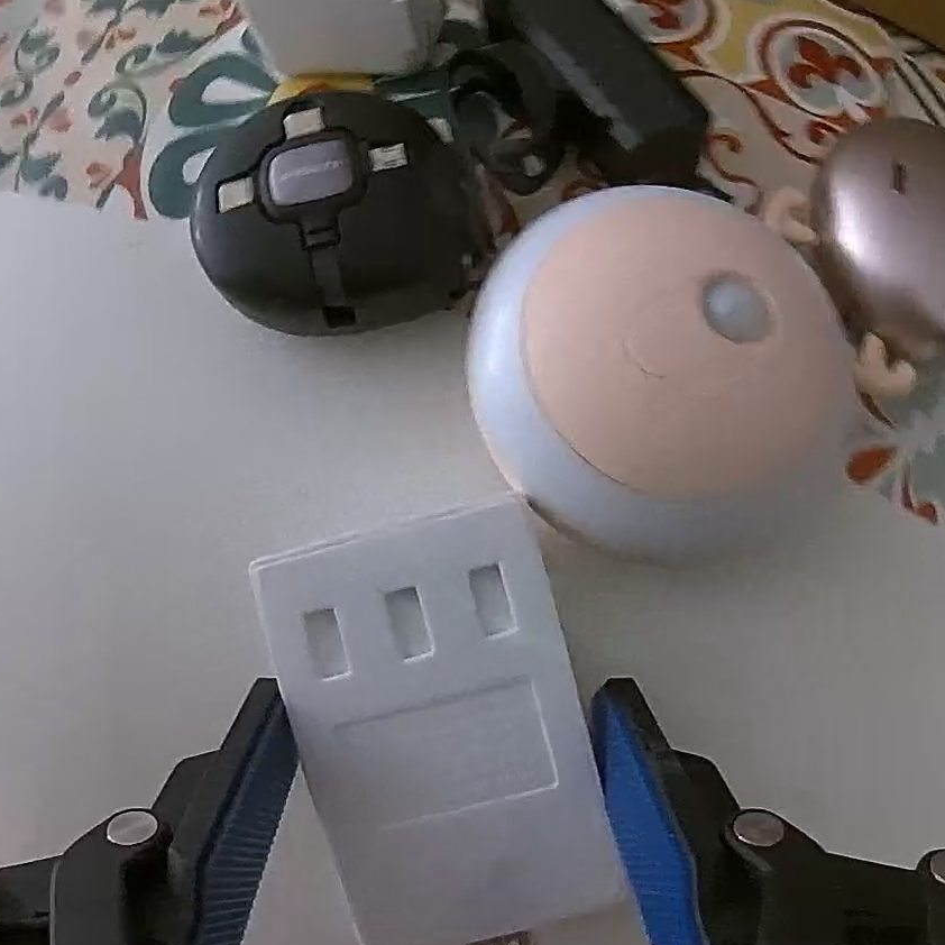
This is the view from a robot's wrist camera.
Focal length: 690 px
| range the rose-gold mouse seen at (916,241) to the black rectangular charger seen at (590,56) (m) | 0.075 |
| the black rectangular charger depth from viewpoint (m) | 0.115 |
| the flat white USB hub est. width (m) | 0.048 |
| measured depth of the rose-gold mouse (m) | 0.104 |
